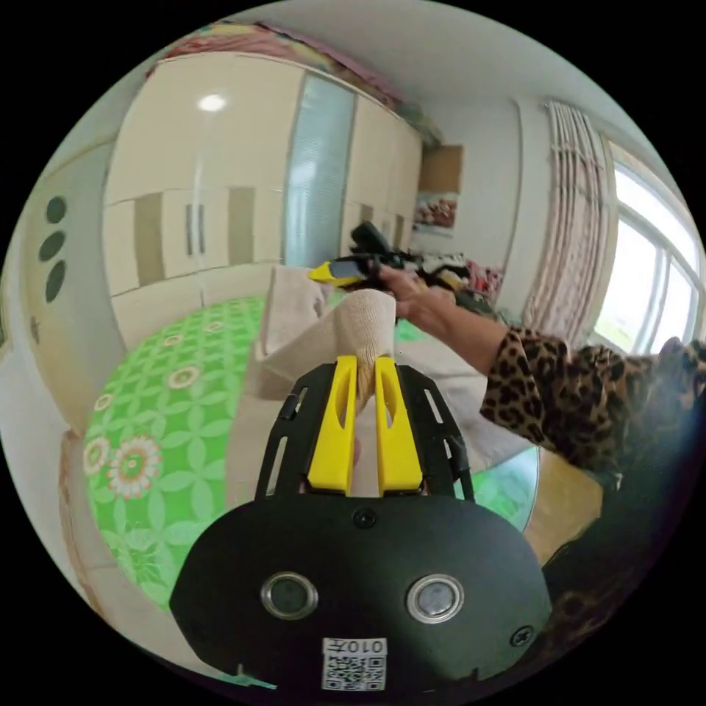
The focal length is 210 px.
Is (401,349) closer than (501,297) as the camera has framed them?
Yes

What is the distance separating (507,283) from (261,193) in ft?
6.76

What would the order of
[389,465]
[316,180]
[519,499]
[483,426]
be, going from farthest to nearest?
1. [316,180]
2. [483,426]
3. [519,499]
4. [389,465]

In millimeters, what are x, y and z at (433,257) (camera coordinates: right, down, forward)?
(707, -937, 1673)

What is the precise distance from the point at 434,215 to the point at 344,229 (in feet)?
4.04

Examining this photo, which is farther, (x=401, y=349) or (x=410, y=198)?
(x=410, y=198)

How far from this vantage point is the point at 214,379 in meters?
0.39

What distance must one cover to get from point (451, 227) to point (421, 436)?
7.978 ft

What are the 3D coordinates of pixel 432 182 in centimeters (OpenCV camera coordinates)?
(82.7, -192.0, 162.8)

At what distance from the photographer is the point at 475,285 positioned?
1777mm

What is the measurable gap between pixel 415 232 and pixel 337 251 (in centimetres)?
122.3

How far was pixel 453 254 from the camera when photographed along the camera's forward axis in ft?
5.19

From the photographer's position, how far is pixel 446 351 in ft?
1.92

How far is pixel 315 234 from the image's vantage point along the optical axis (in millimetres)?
1212

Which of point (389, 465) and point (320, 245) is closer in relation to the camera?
point (389, 465)

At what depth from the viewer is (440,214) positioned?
1794 mm

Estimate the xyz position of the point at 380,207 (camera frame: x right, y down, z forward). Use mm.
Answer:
(213, -1325, 1488)

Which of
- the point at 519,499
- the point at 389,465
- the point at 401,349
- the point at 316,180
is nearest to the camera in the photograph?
the point at 389,465

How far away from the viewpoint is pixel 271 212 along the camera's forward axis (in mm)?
946

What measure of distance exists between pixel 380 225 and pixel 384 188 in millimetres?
349

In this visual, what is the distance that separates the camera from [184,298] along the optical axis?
80.8 cm

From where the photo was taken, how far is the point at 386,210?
155.9cm

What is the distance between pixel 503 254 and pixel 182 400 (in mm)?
2368
